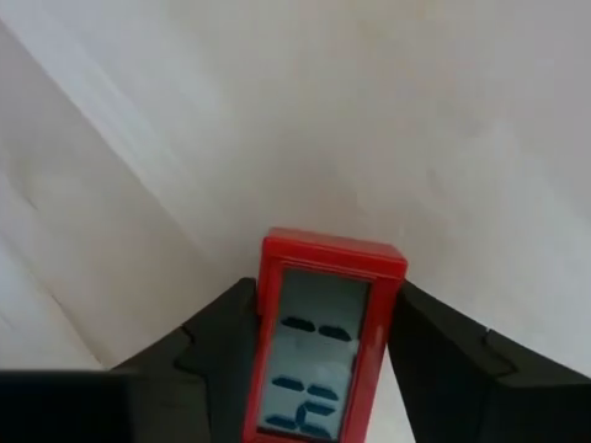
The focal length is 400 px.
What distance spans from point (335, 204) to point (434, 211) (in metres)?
0.029

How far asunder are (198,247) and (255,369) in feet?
0.135

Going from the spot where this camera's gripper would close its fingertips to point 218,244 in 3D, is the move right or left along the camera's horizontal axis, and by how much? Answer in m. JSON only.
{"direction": "left", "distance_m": 0.030}

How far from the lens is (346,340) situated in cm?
9.7

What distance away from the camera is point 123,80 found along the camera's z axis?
113 mm

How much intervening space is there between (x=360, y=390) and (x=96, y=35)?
12.0 cm

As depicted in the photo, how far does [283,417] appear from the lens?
10.1cm

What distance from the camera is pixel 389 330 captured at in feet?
0.316

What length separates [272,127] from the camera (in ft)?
0.376

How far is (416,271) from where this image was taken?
0.395 ft

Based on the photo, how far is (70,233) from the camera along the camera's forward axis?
120 millimetres

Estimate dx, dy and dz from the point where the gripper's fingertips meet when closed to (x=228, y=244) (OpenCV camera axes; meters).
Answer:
(-0.027, -0.013, 0.010)

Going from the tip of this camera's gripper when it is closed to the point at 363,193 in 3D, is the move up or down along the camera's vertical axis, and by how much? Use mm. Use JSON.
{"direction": "up", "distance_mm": 28}

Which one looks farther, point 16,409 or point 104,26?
point 104,26

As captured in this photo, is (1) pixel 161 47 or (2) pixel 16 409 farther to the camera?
(1) pixel 161 47

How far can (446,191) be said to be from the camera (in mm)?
117

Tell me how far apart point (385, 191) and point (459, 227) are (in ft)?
0.080

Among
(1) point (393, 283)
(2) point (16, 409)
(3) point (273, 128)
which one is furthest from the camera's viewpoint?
(3) point (273, 128)

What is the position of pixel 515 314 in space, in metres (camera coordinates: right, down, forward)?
(0.067, 0.028, 0.122)

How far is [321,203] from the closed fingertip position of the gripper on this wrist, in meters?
0.027

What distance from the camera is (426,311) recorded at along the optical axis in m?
0.083

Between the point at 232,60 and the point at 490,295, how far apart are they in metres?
0.103

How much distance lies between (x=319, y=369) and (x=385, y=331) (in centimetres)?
1.9

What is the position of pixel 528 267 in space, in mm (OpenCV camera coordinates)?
(69, 14, 120)

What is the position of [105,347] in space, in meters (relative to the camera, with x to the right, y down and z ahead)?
(-0.061, 0.041, 0.125)

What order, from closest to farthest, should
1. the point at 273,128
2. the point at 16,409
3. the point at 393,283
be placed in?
the point at 16,409, the point at 393,283, the point at 273,128

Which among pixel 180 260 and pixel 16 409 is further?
pixel 180 260
